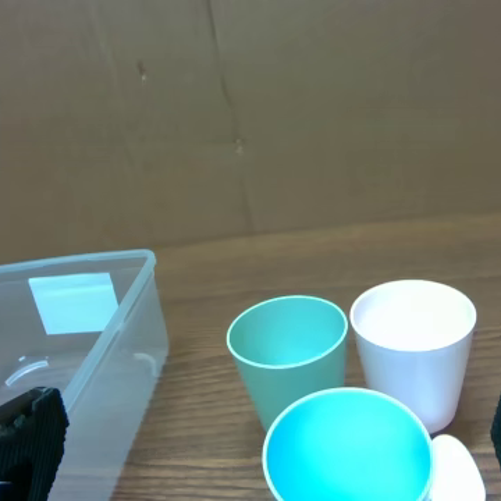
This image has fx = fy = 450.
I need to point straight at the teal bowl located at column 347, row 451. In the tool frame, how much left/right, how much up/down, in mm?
39 mm to the right / 129 mm down
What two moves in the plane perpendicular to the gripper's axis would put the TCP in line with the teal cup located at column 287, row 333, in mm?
9 mm to the right / 123 mm down
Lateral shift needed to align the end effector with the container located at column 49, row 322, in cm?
21.6 cm to the left
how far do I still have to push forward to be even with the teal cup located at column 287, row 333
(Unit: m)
around 0.204 m
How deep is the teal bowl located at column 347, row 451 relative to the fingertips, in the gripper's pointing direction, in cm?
around 10.4 cm
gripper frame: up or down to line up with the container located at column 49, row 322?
down
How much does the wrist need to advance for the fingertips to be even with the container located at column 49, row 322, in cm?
around 28.8 cm
